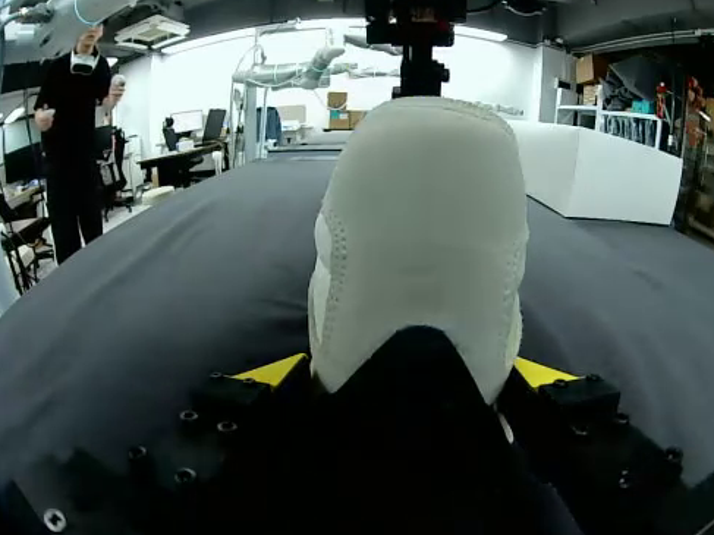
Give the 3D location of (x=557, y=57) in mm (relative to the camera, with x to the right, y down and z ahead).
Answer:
(3090, -3379, 3285)

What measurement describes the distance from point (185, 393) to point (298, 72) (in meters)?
1.852

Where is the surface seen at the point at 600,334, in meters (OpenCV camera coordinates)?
(0.155, 0.048, 0.151)

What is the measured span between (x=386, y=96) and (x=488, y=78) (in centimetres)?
163.2

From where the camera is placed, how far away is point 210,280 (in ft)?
0.739

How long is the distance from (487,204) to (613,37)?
16.624 feet

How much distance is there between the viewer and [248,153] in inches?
79.06

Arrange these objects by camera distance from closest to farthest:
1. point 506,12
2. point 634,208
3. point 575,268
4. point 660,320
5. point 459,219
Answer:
point 459,219, point 660,320, point 575,268, point 634,208, point 506,12

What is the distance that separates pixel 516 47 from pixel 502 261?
5401 mm

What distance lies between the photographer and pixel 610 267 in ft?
0.768

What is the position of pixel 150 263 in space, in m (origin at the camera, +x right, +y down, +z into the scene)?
(-0.203, -0.001, 0.251)

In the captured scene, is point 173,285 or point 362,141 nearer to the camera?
point 362,141

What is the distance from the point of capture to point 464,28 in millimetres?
3372

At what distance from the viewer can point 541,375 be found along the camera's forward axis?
8.2cm

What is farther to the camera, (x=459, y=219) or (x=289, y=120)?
(x=289, y=120)

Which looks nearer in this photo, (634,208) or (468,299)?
(468,299)

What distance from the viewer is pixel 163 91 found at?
4.095 metres

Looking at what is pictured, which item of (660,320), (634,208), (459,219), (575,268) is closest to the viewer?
(459,219)

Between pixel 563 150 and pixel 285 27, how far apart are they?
217.2 centimetres

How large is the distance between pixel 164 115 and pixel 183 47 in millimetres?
1257

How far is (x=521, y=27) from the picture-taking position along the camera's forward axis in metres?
3.185

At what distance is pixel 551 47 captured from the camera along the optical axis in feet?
10.584

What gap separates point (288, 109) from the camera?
4.309 metres
